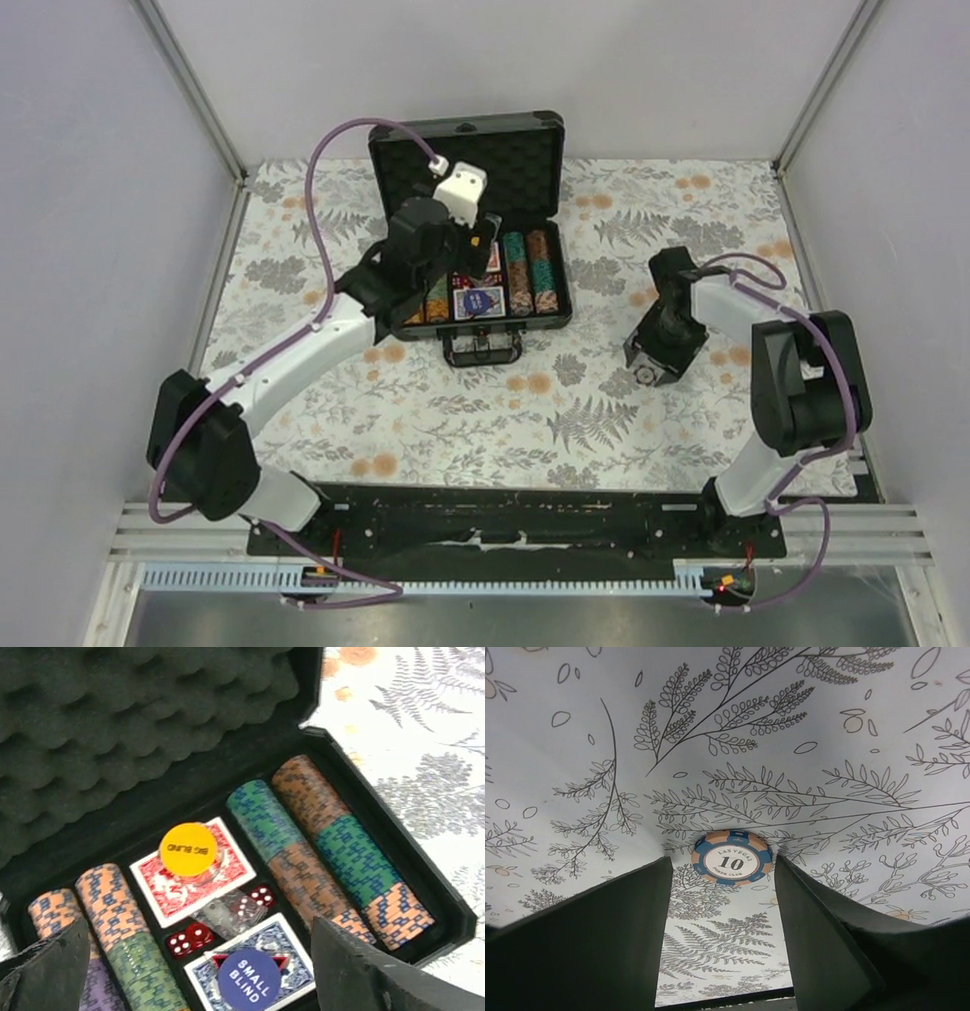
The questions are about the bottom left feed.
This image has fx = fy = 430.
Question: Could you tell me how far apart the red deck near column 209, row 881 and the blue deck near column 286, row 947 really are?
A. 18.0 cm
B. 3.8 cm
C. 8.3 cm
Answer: C

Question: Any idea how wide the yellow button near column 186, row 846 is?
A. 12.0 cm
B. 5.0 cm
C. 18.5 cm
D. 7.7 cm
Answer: B

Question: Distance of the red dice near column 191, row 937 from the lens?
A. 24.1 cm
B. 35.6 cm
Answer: B

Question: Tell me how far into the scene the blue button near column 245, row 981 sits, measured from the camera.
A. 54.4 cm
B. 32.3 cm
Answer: B

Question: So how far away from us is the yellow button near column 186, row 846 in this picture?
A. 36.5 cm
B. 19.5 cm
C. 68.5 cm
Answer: A

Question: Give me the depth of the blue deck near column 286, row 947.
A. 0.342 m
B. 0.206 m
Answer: A

